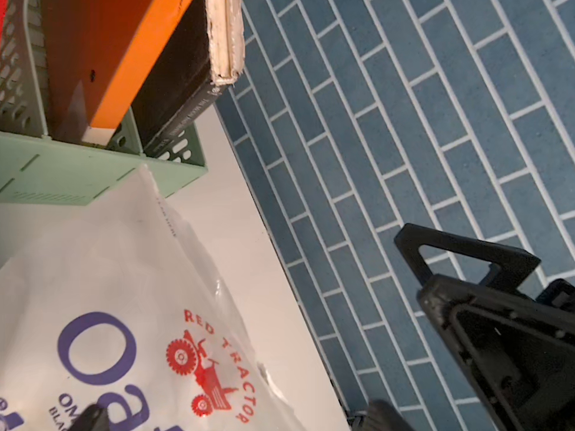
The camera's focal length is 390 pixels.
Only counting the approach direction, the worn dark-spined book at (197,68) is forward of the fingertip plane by 18 cm.
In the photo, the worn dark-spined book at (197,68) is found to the left of the gripper.
